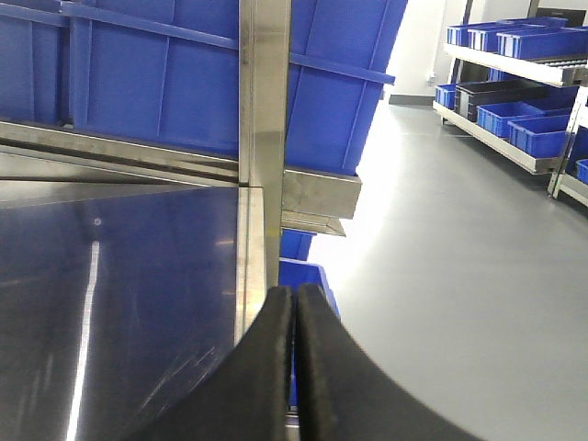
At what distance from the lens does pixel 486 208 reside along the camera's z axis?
2.72m

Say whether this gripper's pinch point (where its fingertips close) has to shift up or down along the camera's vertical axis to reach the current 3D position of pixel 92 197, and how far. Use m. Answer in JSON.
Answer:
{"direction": "up", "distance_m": 0.041}

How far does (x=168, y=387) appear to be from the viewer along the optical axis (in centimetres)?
30.7

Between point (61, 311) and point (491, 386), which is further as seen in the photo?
point (491, 386)

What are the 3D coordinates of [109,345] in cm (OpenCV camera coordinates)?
(-13.5, 10.4, 34.0)

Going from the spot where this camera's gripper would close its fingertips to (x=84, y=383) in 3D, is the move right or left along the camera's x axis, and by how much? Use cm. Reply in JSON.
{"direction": "left", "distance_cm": 13.8}

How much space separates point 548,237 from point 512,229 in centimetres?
17.2

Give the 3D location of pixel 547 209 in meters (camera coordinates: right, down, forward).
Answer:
(1.520, 0.025, 2.734)

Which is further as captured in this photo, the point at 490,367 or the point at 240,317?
the point at 490,367

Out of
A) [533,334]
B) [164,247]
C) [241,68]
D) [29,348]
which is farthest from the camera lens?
[533,334]

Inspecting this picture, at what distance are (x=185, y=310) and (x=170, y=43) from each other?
16.33 inches

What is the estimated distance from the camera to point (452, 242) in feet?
7.57

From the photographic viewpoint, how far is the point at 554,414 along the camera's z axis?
133.3 cm

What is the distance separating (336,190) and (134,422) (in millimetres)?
504

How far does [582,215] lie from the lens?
8.755 ft

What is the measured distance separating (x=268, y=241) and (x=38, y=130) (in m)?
0.36

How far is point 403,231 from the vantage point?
7.794 feet

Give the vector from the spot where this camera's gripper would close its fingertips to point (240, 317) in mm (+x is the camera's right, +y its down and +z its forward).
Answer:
(-44, 63, 261)

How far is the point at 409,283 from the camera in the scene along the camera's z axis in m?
1.93

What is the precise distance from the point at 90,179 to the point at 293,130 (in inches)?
12.07

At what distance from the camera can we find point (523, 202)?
111.35 inches

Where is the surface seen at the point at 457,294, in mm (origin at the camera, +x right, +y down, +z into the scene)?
(677, 365, 1878)

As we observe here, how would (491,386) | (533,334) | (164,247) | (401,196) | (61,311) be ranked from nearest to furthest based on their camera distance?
(61,311), (164,247), (491,386), (533,334), (401,196)

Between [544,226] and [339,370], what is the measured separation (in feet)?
9.20

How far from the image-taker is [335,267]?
79.54 inches

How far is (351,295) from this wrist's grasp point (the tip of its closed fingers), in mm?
1757
